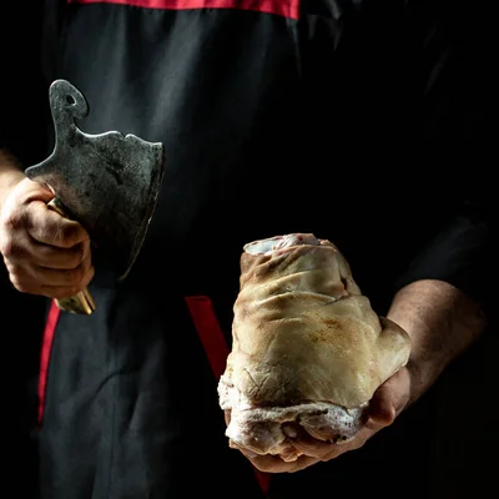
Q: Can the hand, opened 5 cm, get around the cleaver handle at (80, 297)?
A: yes
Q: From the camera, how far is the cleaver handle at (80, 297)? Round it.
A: 1.07 m
